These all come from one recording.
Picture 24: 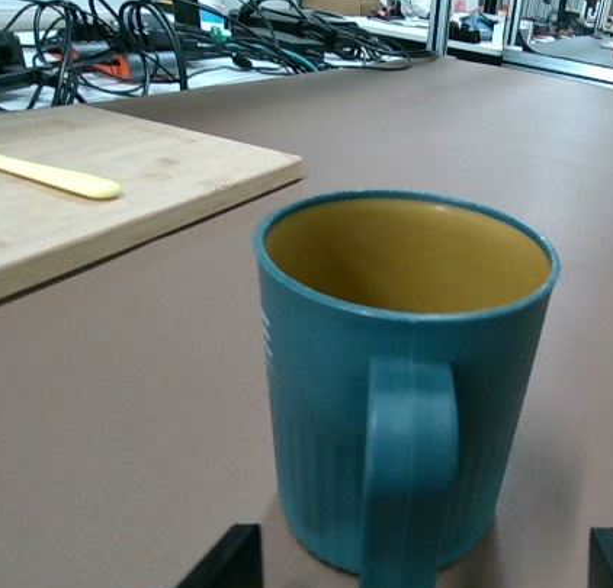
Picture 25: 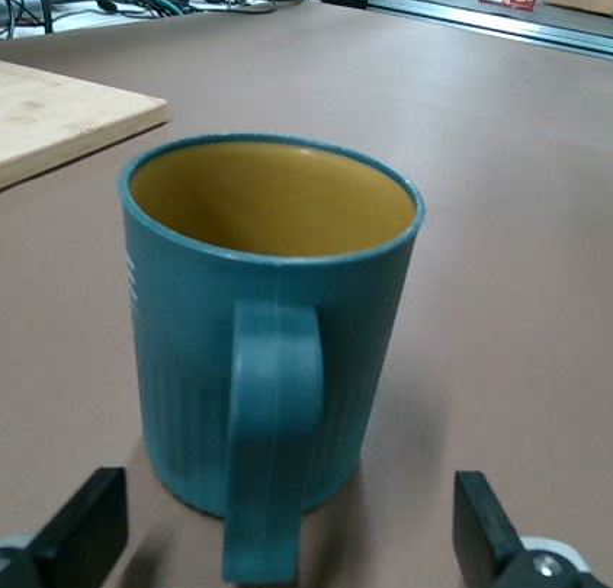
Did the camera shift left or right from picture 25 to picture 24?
Left.
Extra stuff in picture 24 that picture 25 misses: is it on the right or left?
Left.
